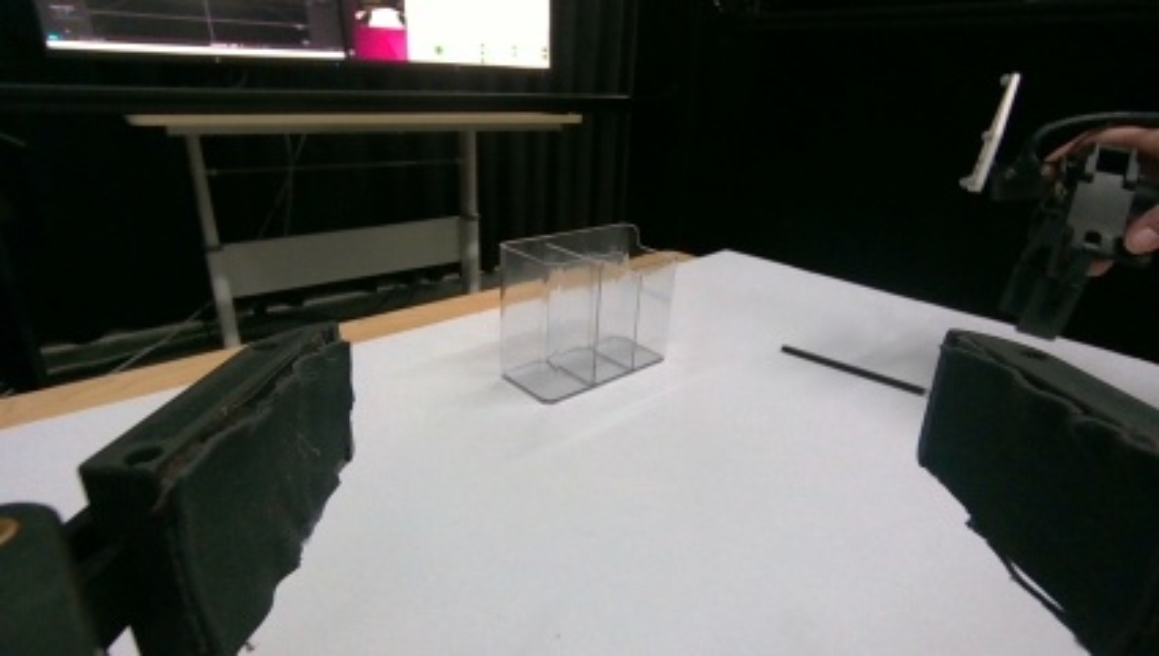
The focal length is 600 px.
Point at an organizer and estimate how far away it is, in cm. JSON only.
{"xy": [586, 312], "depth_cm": 40.8}
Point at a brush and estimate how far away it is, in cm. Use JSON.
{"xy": [851, 370], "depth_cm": 48.6}
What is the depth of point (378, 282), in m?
2.40
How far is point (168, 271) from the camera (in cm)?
196.4
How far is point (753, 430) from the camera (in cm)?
39.5
